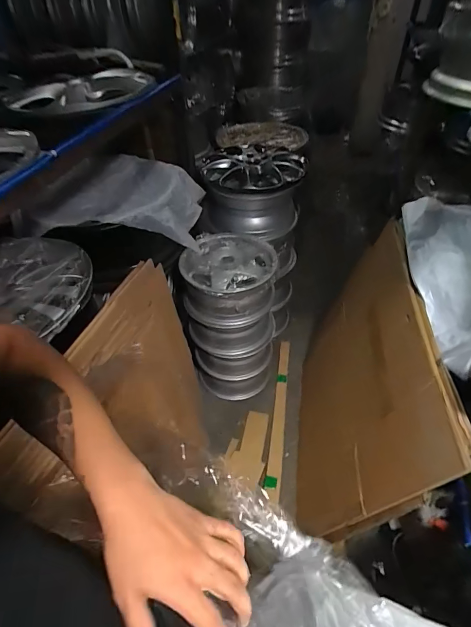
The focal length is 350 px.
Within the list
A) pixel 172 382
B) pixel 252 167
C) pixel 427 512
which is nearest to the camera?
pixel 172 382

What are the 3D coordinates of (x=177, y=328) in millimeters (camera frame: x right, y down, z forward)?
(-168, 43, 1009)

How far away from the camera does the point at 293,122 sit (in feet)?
7.117

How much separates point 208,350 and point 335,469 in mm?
732

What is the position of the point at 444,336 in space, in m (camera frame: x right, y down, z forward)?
(0.544, 0.059, 0.900)

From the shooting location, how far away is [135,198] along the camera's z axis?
145.7 cm

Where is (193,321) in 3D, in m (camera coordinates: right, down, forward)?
(-0.189, 0.034, 1.553)

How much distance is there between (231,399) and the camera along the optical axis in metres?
1.833

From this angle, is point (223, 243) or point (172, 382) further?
point (223, 243)

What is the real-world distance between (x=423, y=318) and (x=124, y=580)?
91.6 cm

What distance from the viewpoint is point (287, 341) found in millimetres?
2175

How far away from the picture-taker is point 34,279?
1046 millimetres

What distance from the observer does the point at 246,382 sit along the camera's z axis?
1758mm

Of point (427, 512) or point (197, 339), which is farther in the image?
point (197, 339)

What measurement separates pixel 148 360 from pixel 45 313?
1.000 feet

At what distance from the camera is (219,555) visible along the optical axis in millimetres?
339

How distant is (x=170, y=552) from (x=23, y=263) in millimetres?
1003

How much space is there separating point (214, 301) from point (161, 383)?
0.424 metres

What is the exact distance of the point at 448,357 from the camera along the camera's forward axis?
2.652 feet

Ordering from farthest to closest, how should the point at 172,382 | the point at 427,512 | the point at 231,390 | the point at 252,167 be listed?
1. the point at 231,390
2. the point at 252,167
3. the point at 427,512
4. the point at 172,382

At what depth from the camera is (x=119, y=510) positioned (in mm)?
319

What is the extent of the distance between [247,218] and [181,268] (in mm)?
404

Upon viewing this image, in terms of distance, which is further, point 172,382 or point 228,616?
point 172,382
